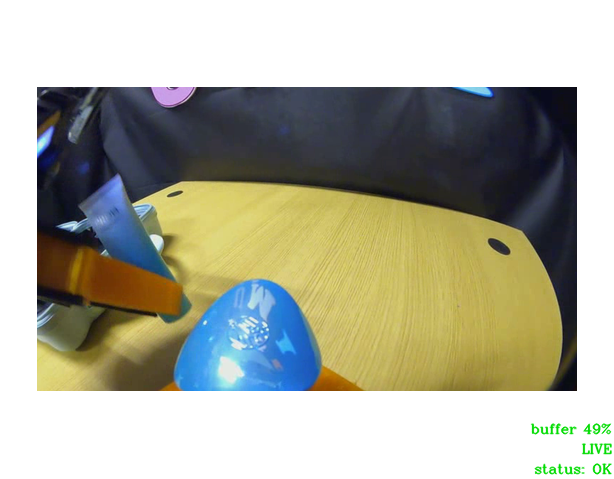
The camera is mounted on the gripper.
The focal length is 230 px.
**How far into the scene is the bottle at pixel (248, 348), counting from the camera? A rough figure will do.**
About 7 centimetres.

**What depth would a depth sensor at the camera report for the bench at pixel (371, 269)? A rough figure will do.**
30 centimetres from the camera.

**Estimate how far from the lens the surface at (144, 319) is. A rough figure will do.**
The camera is 21 centimetres from the surface at (144, 319).

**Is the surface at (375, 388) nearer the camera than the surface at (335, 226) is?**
yes

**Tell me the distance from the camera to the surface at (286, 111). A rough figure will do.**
Its depth is about 51 centimetres.

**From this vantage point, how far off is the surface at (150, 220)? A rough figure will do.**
Estimated at 34 centimetres.

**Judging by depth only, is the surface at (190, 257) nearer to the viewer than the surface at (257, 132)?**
yes

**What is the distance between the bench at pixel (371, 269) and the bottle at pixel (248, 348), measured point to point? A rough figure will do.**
I'd say 26 centimetres.

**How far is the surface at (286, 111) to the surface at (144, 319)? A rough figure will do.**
Approximately 59 centimetres.

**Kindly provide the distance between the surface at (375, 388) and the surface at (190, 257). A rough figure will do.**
Roughly 33 centimetres in a straight line.

